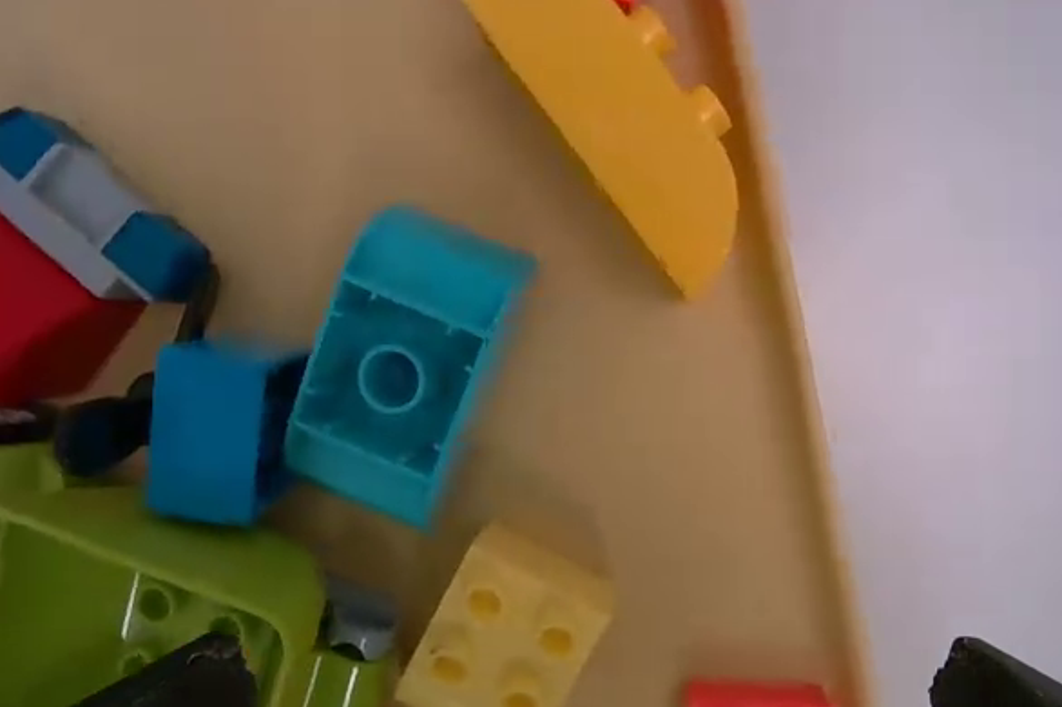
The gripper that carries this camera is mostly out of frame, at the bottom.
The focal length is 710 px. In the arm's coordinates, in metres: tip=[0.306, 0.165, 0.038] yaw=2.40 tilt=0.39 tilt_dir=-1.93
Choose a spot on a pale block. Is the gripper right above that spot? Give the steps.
Pale block: pixel (506, 644)
Where the gripper would land: (634, 544)
Error right in the picture: about -0.024 m
Error up in the picture: about -0.017 m
Picture right, in the arm's axes = (cos(yaw), sin(yaw)) = (cos(2.40), sin(2.40)) = (-0.737, 0.675)
Picture up, in the arm's axes = (-sin(yaw), cos(yaw)) = (-0.675, -0.737)
Move = error right * picture right + error up * picture up = -0.024 * (-0.737, 0.675) + (-0.017) * (-0.675, -0.737) = (0.029, -0.004) m
New position = tip + move = (0.306, 0.165) + (0.029, -0.004) = (0.335, 0.161) m
Distance to move = sqrt(0.029^2 + (-0.004)^2) = 0.029 m
Lined up (within 0.02 m)? 0.029 >= 0.02, so no
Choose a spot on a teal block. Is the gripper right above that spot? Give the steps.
Teal block: pixel (403, 350)
Where the gripper would land: (634, 544)
Error right in the picture: about -0.041 m
Error up in the picture: about 0.044 m
Picture right, in the arm's axes = (cos(yaw), sin(yaw)) = (cos(2.40), sin(2.40)) = (-0.737, 0.675)
Picture up, in the arm's axes = (-sin(yaw), cos(yaw)) = (-0.675, -0.737)
Move = error right * picture right + error up * picture up = -0.041 * (-0.737, 0.675) + 0.044 * (-0.675, -0.737) = (0.001, -0.060) m
New position = tip + move = (0.306, 0.165) + (0.001, -0.060) = (0.307, 0.105) m
Distance to move = sqrt(0.001^2 + (-0.060)^2) = 0.060 m
Lined up (within 0.02 m)? 0.060 >= 0.02, so no
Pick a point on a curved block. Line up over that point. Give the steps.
Curved block: pixel (620, 113)
Where the gripper would land: (634, 544)
Error right in the picture: about 0.001 m
Error up in the picture: about 0.082 m
Picture right, in the arm's axes = (cos(yaw), sin(yaw)) = (cos(2.40), sin(2.40)) = (-0.737, 0.675)
Picture up, in the arm's axes = (-sin(yaw), cos(yaw)) = (-0.675, -0.737)
Move = error right * picture right + error up * picture up = 0.001 * (-0.737, 0.675) + 0.082 * (-0.675, -0.737) = (-0.056, -0.060) m
New position = tip + move = (0.306, 0.165) + (-0.056, -0.060) = (0.250, 0.105) m
Distance to move = sqrt((-0.056)^2 + (-0.060)^2) = 0.082 m
Lined up before the move (within 0.02 m)? 0.082 >= 0.02, so no
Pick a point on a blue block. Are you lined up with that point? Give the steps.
Blue block: pixel (216, 430)
Where the gripper would land: (634, 544)
Error right in the picture: about -0.074 m
Error up in the picture: about 0.029 m
Picture right, in the arm's axes = (cos(yaw), sin(yaw)) = (cos(2.40), sin(2.40)) = (-0.737, 0.675)
Picture up, in the arm's axes = (-sin(yaw), cos(yaw)) = (-0.675, -0.737)
Move = error right * picture right + error up * picture up = -0.074 * (-0.737, 0.675) + 0.029 * (-0.675, -0.737) = (0.035, -0.071) m
New position = tip + move = (0.306, 0.165) + (0.035, -0.071) = (0.341, 0.094) m
Distance to move = sqrt(0.035^2 + (-0.071)^2) = 0.079 m
Lined up (within 0.02 m)? 0.079 >= 0.02, so no
